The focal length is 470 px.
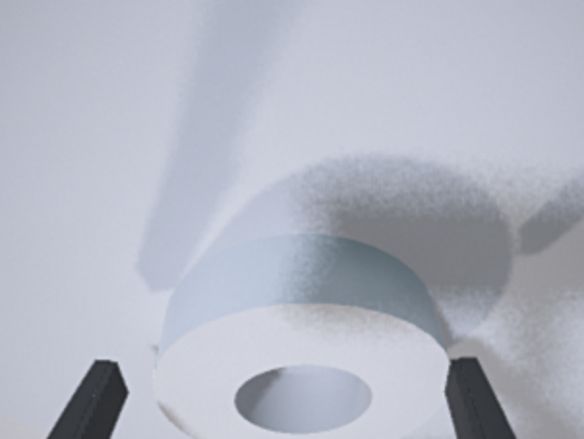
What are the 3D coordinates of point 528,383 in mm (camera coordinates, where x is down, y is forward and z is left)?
(54, 135, -79)

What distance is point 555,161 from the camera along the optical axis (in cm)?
8.3

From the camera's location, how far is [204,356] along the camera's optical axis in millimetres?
89

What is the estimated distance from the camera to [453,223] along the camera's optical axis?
9.3 centimetres

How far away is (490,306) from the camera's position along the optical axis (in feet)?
0.360

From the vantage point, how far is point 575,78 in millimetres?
72

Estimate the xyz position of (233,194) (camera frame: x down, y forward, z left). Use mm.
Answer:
(-5, 89, 11)

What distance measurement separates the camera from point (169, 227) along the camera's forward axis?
9.3 centimetres

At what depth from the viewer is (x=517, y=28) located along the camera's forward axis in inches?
2.66

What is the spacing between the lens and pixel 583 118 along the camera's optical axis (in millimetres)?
77

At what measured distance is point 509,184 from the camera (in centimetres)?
8.7

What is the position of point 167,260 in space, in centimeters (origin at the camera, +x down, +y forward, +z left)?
(0.8, 9.9, 2.7)
